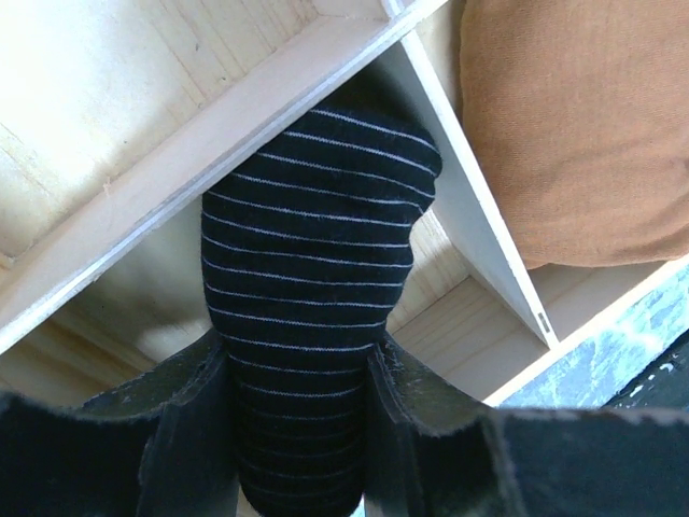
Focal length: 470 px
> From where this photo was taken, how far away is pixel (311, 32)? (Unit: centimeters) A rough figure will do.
11
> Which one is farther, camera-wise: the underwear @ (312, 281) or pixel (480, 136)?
pixel (480, 136)
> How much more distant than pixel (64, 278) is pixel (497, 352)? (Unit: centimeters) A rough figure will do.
7
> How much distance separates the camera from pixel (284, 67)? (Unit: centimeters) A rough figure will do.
10
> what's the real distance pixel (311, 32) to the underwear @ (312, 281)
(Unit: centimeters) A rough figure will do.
6
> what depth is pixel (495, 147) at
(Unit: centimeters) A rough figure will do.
13
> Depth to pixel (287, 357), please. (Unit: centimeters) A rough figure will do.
10
